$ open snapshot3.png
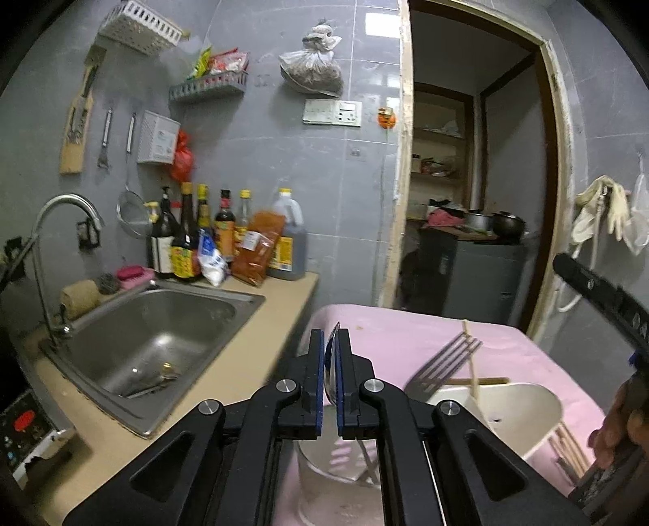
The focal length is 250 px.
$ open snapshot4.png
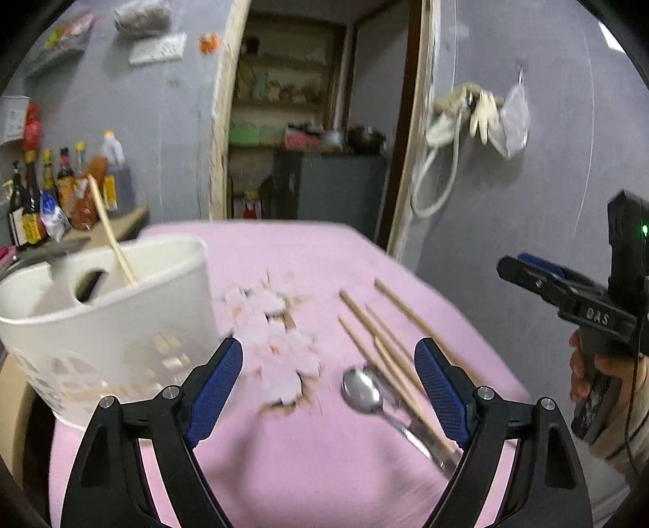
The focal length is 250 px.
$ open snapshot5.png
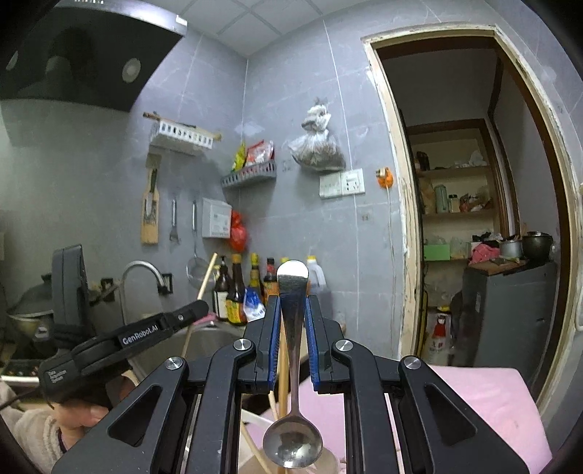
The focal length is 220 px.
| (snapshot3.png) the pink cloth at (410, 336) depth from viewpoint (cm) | 43.0 |
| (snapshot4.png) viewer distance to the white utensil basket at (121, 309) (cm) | 8.2 |
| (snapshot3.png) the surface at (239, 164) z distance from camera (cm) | 70.7 |
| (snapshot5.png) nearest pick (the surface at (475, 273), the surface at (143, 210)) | surface at (143, 210) |
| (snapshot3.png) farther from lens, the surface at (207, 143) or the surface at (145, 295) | surface at (207, 143) |
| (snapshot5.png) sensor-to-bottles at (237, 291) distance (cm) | 78.2 |
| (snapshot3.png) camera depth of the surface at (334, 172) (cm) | 68.9 |
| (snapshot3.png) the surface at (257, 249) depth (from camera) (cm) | 63.1 |
